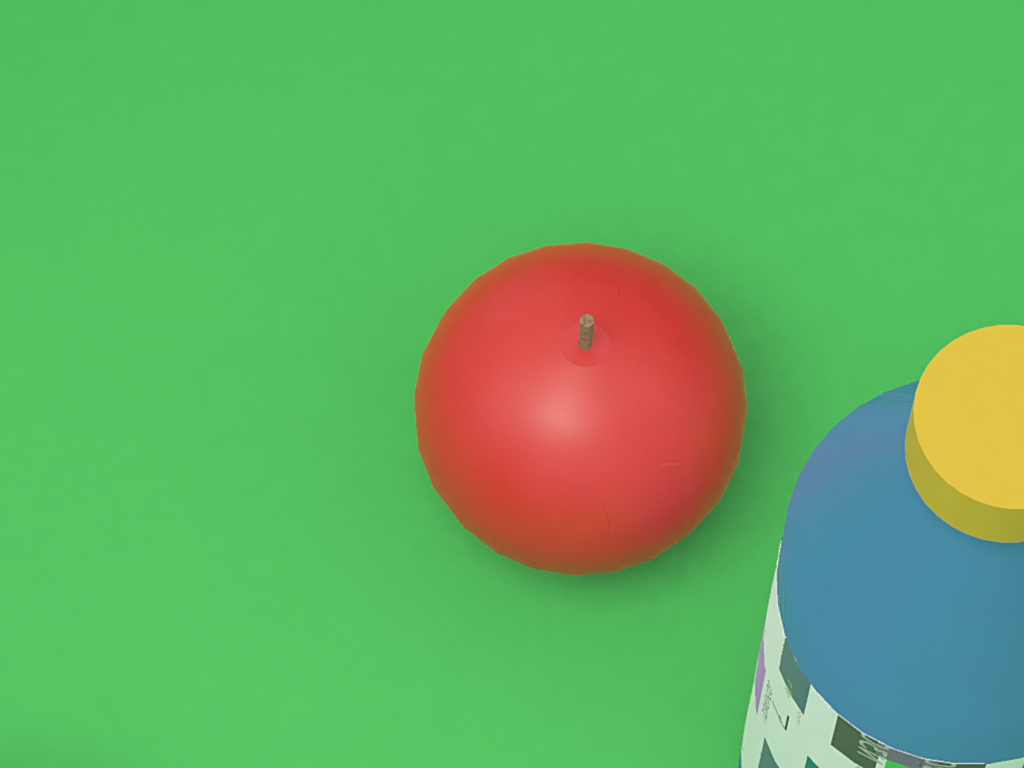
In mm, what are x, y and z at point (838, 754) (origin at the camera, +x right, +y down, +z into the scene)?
(54, 61, 702)

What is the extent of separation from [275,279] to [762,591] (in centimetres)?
11.4

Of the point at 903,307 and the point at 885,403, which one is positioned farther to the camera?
the point at 903,307

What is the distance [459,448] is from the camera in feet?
2.53

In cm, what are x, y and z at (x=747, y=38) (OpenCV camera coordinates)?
(4.7, -6.9, 85.6)

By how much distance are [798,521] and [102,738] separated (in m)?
0.17

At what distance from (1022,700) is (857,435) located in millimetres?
49

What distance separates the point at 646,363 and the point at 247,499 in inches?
3.63

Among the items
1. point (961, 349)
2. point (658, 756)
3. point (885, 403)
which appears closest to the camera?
point (961, 349)

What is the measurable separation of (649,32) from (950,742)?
0.22 meters

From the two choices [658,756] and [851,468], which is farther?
[658,756]

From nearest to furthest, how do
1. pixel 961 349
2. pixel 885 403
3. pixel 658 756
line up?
pixel 961 349 → pixel 885 403 → pixel 658 756

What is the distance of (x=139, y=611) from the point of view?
0.80 m

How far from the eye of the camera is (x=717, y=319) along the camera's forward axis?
0.79 metres

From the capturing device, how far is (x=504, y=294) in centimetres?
77.5

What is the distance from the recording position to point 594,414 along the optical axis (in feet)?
2.50

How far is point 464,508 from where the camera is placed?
778 millimetres

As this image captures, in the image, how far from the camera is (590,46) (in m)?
0.85

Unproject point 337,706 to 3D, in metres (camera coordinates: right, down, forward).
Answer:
(-0.033, 0.060, 0.797)

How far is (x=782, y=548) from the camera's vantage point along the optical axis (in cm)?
68.6

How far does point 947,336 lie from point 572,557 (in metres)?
0.10

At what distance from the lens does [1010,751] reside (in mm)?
682
